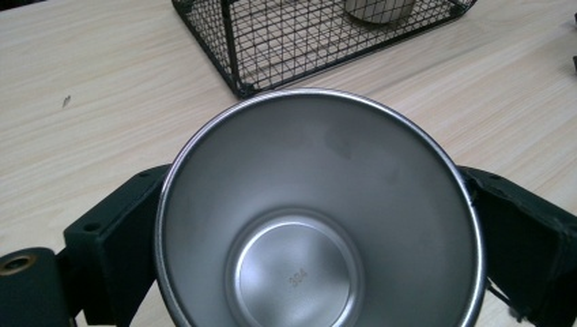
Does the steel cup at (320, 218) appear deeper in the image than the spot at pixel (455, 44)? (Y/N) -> N
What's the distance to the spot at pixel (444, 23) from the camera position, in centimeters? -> Roughly 36.7 cm.
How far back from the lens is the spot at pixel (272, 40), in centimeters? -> About 34.2 cm.
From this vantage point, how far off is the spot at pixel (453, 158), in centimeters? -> Close to 25.2 cm.
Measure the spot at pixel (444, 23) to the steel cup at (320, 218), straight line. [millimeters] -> I get 369 mm.
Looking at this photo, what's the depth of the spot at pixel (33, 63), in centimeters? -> Around 32.2 cm.
